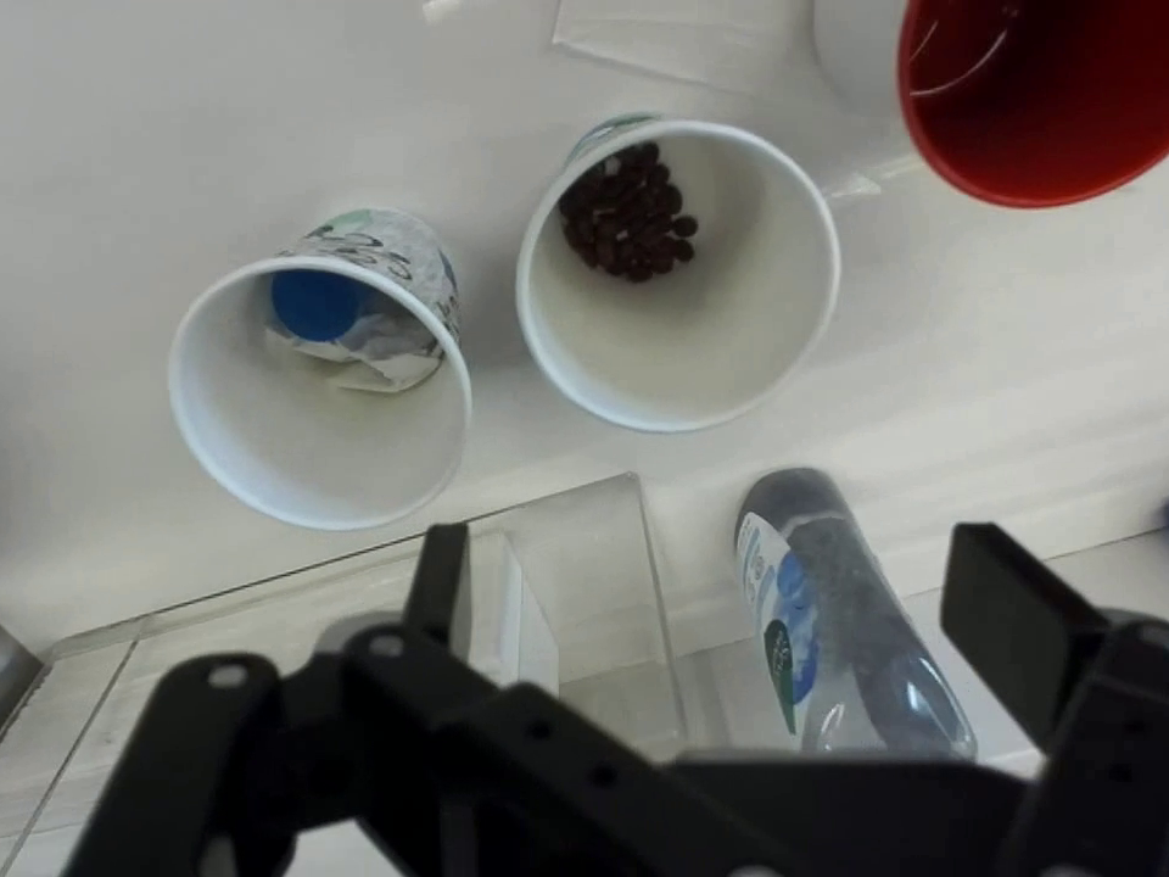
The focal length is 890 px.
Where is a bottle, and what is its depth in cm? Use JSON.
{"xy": [861, 690], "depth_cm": 29.5}
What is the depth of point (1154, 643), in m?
0.12
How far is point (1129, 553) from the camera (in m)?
0.42
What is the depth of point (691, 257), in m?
0.35
